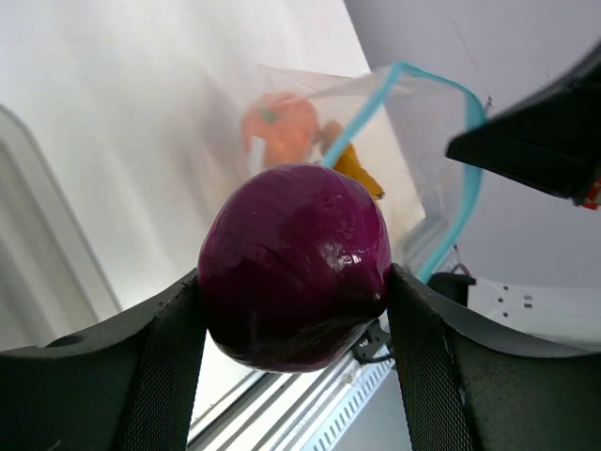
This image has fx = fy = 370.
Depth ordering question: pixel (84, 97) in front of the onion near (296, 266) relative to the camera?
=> No.
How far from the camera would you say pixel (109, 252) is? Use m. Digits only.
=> 0.328
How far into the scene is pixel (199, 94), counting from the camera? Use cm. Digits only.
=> 42.0
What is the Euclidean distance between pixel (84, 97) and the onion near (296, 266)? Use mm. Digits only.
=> 326
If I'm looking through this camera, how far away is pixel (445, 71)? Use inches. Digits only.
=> 26.9
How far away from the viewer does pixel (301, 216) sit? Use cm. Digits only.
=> 11.3
